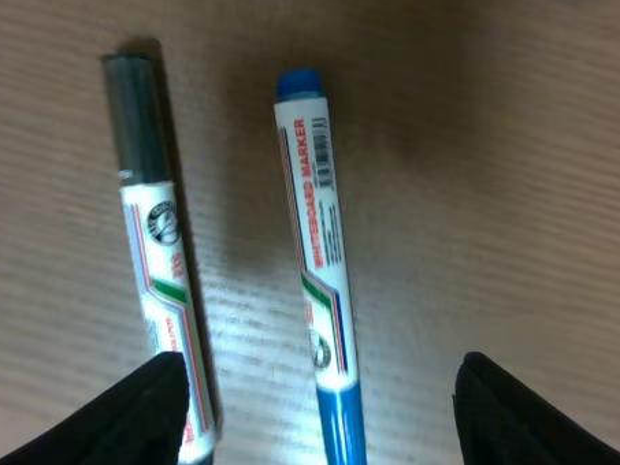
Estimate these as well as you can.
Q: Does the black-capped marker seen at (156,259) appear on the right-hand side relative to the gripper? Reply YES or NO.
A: NO.
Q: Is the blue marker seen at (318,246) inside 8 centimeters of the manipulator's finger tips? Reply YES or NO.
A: YES.
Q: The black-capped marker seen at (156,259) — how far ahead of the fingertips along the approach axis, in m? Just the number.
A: 0.045
